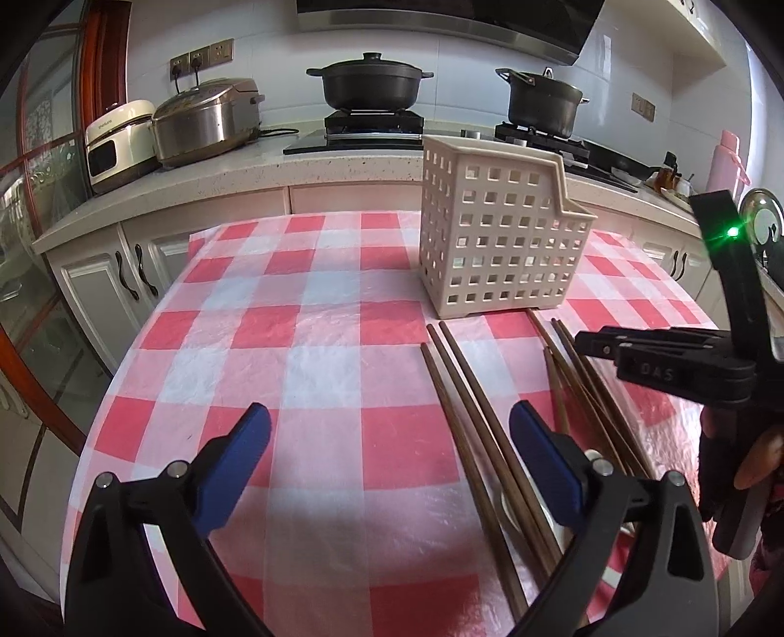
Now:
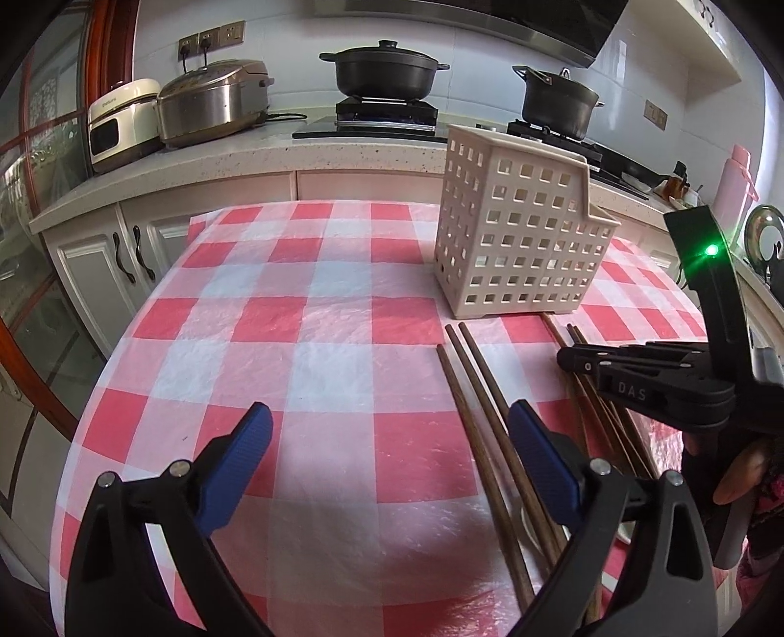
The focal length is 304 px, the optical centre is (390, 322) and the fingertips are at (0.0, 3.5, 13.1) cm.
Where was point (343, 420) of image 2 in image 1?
[333, 415]
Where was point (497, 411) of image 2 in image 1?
[476, 402]
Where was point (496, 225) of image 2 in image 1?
[469, 227]
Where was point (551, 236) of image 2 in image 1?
[525, 234]
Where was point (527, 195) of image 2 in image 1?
[497, 196]
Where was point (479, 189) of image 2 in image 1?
[451, 195]
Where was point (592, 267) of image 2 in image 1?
[572, 261]
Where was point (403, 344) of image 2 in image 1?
[389, 344]
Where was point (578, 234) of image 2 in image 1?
[553, 230]
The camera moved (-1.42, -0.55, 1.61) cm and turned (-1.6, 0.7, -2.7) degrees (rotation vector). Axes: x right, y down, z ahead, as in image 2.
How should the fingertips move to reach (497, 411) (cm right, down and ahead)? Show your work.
Same point in image 1: (476, 402)
Lens distortion: too large to triangulate
Depth ≈ 18.7 cm
Right of the camera ≈ 7.1 cm
Down from the camera ≈ 5.9 cm
Offset = (right, down, depth) - fingertips = (7.1, 5.9, 18.7) - (0.0, 3.5, 13.1) = (7.1, 2.4, 5.6) cm
Between the fingers? no
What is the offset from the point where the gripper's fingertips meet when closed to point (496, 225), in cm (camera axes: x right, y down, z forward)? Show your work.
Same point in image 1: (469, 227)
Lens distortion: too large to triangulate
Depth ≈ 19.2 cm
Right of the camera ≈ 7.2 cm
Down from the camera ≈ -6.7 cm
Offset = (right, down, depth) - fingertips = (7.2, -6.7, 19.2) - (0.0, 3.5, 13.1) = (7.2, -10.2, 6.1) cm
Between the fingers? no
